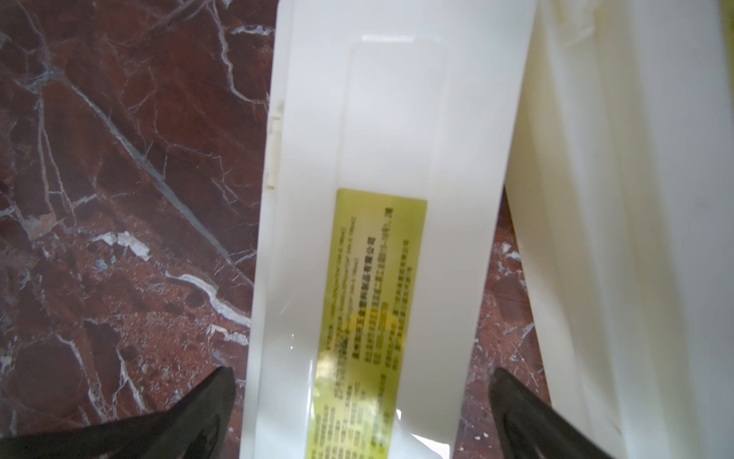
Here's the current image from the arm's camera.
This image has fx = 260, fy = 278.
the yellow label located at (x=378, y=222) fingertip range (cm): 5.4
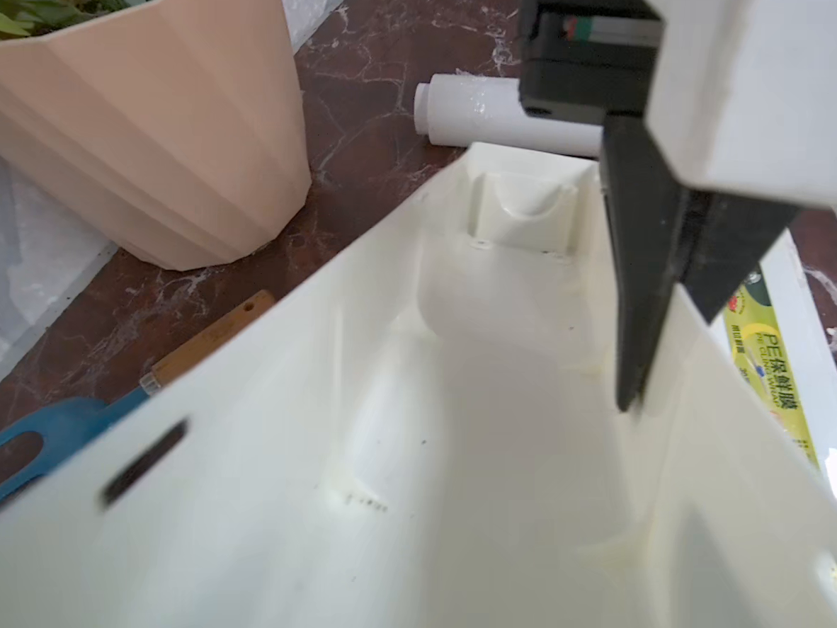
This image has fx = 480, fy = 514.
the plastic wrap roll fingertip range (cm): 33.7
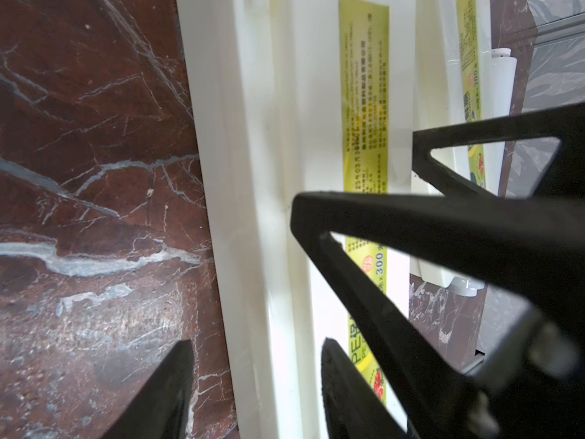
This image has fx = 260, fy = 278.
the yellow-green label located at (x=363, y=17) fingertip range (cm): 12.8
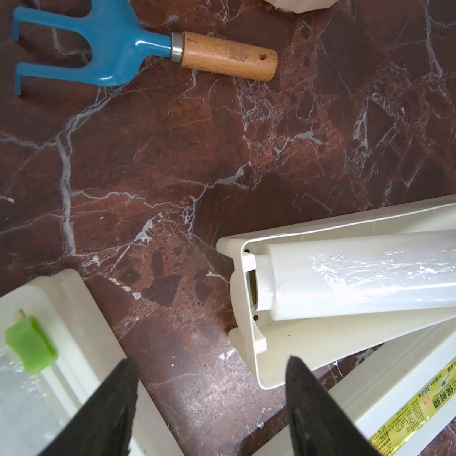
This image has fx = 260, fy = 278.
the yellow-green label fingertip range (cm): 28.2
